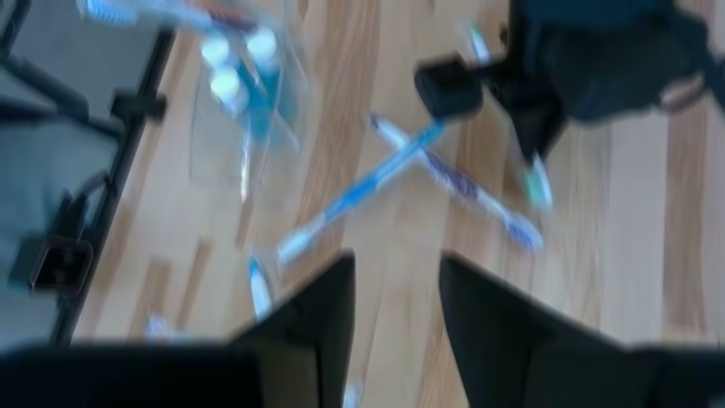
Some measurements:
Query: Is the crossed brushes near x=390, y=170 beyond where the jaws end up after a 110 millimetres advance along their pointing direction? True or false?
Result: true
